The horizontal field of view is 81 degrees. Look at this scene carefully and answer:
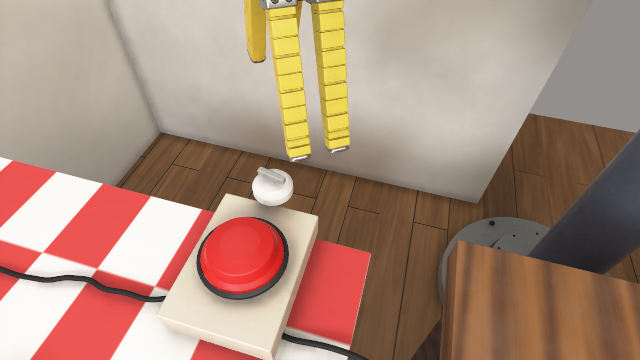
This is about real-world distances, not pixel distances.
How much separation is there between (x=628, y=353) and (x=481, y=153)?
0.894 metres

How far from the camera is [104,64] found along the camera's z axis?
4.014ft

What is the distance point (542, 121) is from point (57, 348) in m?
1.894

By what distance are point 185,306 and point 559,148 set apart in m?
1.698

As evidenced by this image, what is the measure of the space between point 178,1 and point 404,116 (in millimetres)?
768

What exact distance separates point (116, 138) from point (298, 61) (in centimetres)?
133.5

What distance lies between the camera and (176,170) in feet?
4.797

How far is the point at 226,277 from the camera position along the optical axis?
35.7cm

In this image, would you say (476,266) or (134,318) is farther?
(476,266)

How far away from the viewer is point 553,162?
5.030ft

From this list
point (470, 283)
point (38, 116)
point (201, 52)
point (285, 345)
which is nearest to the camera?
point (285, 345)

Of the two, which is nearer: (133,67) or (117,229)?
(117,229)

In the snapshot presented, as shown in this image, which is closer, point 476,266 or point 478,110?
point 476,266

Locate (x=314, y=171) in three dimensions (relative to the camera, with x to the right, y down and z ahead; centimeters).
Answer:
(-2.2, -3.4, 147.4)

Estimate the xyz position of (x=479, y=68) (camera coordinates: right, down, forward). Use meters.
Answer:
(0.429, -0.300, 1.003)

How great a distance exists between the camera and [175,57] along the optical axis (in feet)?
4.170

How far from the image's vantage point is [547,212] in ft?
4.483

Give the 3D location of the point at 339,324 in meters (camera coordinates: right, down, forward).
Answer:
(0.021, 0.153, 0.395)

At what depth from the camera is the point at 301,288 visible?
1.377ft

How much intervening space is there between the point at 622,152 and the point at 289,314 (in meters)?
0.724

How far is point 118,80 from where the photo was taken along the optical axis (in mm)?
1299

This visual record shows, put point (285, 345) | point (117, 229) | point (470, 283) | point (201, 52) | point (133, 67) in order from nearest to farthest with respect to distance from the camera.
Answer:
point (285, 345)
point (470, 283)
point (117, 229)
point (201, 52)
point (133, 67)

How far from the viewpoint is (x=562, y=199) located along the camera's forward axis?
4.618 ft
